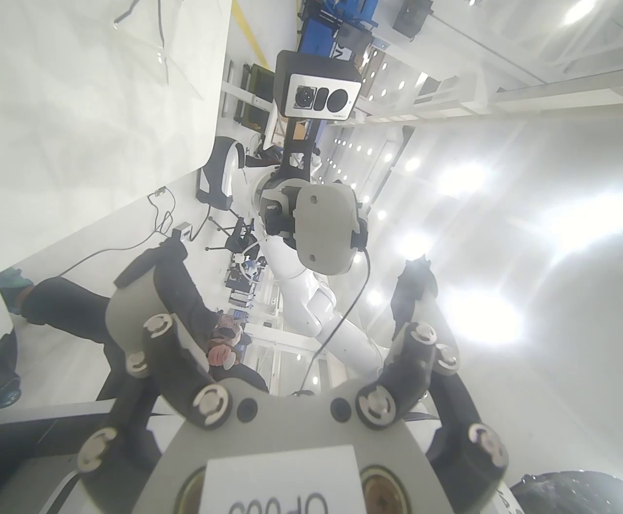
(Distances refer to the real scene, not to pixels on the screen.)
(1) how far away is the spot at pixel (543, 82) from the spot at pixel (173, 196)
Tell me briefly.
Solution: About 6.61 m apart.
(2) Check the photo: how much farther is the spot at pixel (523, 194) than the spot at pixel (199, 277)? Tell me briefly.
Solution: Roughly 0.60 m.
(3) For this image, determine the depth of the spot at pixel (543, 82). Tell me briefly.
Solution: Estimated at 4.03 m.
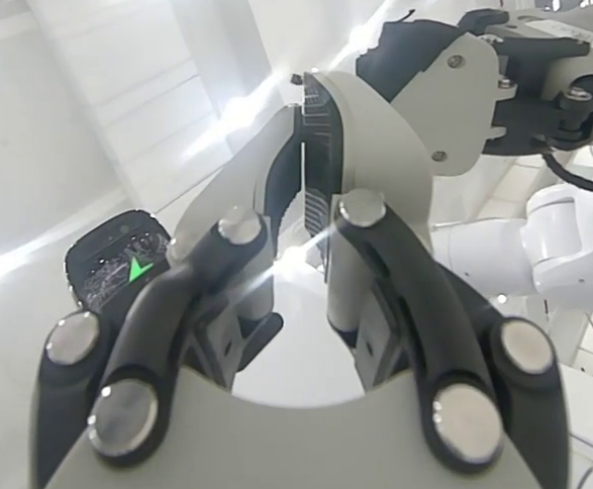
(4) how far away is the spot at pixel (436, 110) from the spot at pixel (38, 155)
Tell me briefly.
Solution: About 3.09 m apart.
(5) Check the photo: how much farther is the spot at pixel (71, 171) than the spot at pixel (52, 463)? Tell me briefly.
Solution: Roughly 2.83 m.
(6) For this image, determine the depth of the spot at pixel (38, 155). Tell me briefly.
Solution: Estimated at 2.74 m.
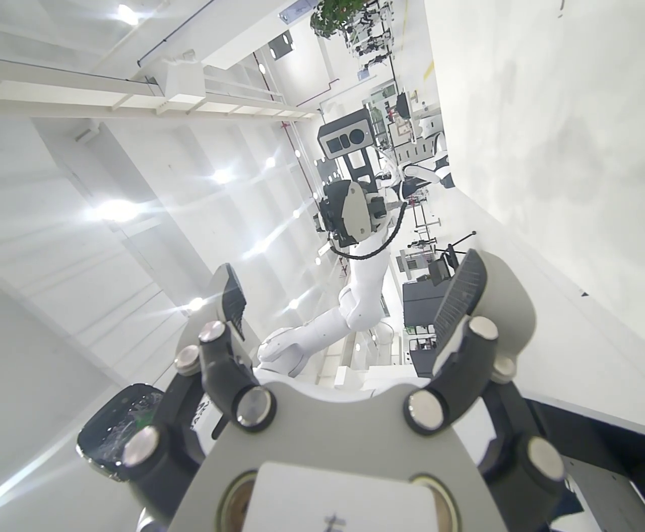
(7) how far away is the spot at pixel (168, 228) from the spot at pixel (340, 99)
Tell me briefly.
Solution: About 5.64 m apart.
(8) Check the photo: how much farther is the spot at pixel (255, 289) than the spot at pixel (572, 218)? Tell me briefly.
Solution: Roughly 4.63 m.
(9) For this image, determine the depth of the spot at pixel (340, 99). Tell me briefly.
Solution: Estimated at 6.48 m.
